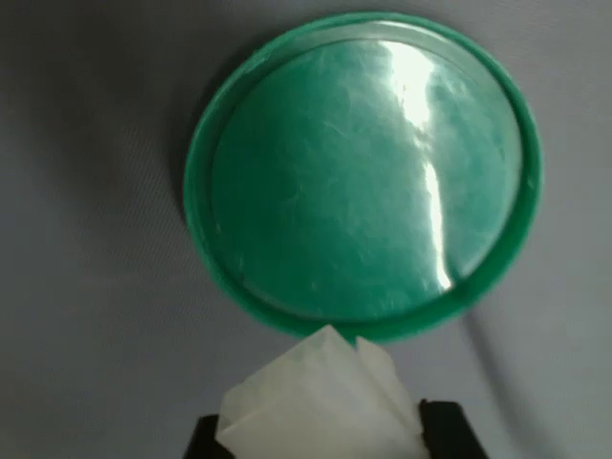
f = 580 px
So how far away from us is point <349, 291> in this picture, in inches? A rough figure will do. It's 6 inches away.
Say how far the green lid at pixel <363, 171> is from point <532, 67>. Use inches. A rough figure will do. That's roughly 2 inches.
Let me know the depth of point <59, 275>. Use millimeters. It's 159 millimeters away.
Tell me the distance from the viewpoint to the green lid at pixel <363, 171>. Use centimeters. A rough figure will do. Somewhere near 14 centimeters.
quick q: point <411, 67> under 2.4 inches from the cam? Nope
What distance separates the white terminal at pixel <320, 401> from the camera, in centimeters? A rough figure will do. I'd say 9 centimeters.
